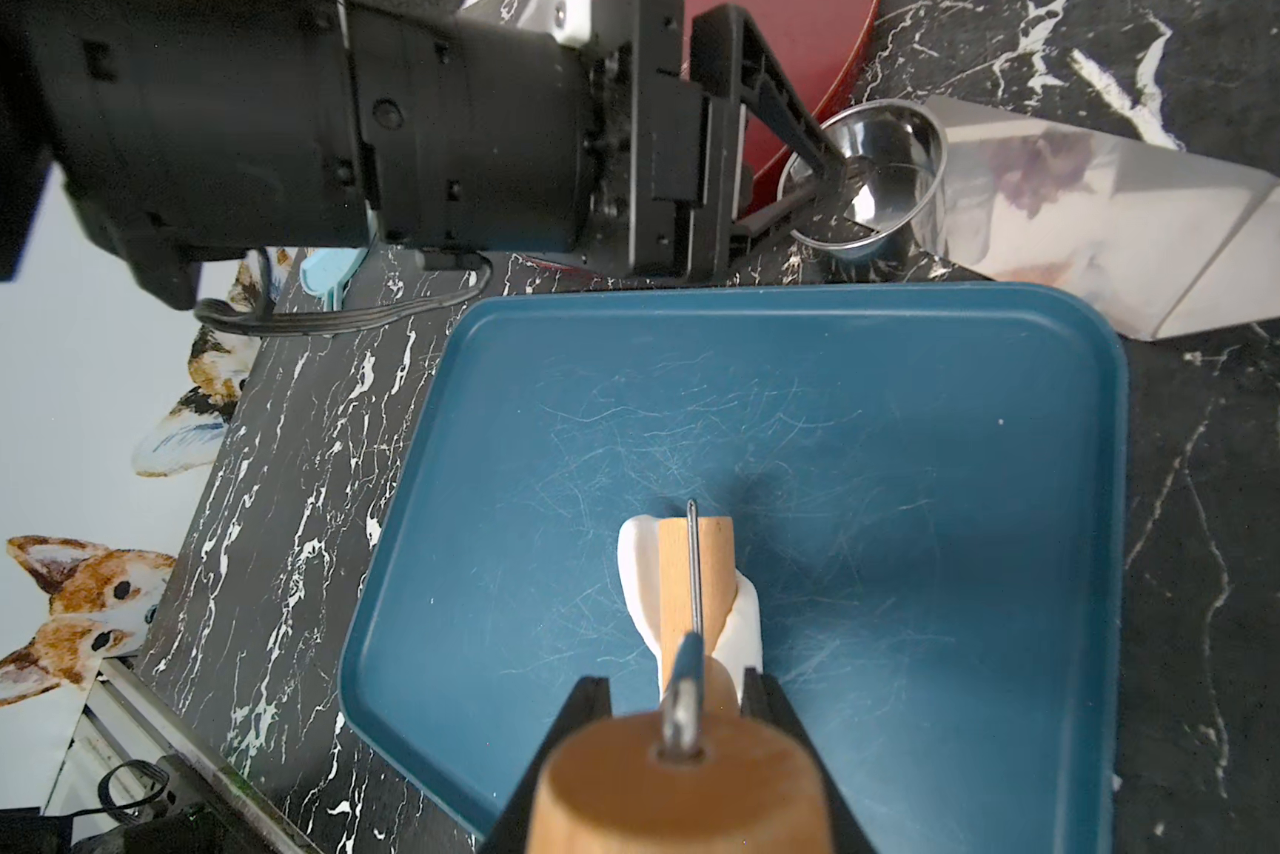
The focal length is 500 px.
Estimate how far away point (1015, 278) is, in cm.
20.9
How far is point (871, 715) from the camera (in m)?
0.185
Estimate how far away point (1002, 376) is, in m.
0.198
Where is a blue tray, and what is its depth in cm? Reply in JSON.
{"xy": [899, 429], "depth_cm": 21.0}
